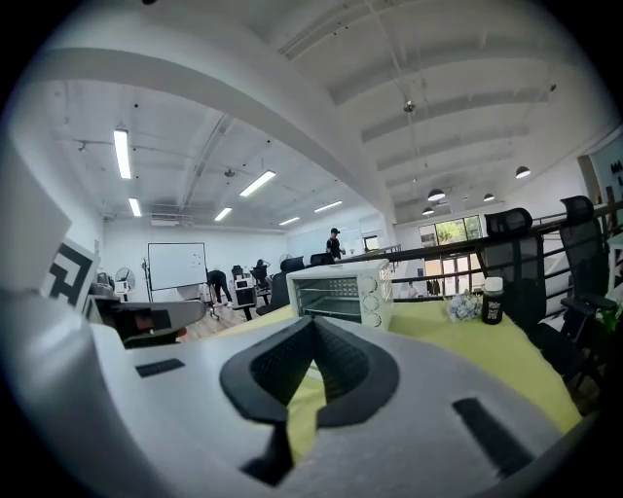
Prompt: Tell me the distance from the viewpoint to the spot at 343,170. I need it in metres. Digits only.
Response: 1.83

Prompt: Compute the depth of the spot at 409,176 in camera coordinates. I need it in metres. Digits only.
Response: 4.09

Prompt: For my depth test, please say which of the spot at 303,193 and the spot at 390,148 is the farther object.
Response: spot at 303,193

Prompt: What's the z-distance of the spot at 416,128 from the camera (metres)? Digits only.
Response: 2.38

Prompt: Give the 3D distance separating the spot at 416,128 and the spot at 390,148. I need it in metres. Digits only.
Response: 0.81

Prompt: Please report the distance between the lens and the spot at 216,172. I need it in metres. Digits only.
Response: 3.18

